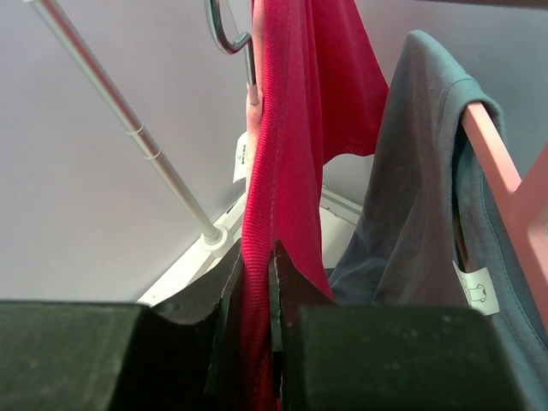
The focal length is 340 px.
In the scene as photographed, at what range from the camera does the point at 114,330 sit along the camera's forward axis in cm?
3.3

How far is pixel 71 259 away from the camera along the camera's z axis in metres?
0.509

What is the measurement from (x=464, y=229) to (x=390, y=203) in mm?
189

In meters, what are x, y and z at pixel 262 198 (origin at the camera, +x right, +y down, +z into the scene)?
(-0.004, -0.004, 0.119)

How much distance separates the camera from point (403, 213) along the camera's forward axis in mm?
379

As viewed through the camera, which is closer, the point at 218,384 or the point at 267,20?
the point at 218,384

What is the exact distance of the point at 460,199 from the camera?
202mm

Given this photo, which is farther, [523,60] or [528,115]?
[528,115]

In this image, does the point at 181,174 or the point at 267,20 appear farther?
the point at 181,174

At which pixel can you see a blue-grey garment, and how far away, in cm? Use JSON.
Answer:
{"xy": [411, 171], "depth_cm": 33.4}

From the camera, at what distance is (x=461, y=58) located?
33.6cm

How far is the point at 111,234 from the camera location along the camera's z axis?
21.23 inches

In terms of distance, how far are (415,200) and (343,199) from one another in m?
0.323

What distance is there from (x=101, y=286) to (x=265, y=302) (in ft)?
1.821

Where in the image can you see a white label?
(242, 160)

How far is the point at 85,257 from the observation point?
52.4 cm

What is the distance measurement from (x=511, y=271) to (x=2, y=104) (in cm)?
49.3

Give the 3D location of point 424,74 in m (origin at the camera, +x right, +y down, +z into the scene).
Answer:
(0.107, -0.098, 0.238)

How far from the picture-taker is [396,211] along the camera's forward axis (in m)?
0.386
